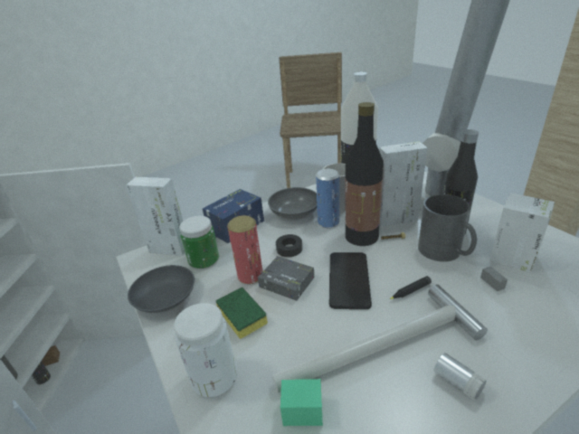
How far does the bottle near x=364, y=183 lie from the point of view of this shot? Round it.
=> 75 centimetres
What's the depth of the block near x=301, y=402 in this frame? Round it.
=> 50 centimetres
Is the jar near x=205, y=349 nearer the camera than the spot at x=164, y=336, or is it the reverse?
=> the jar near x=205, y=349
Please report the distance between the lens and the hammer near x=388, y=338. Round it.
=> 60 centimetres
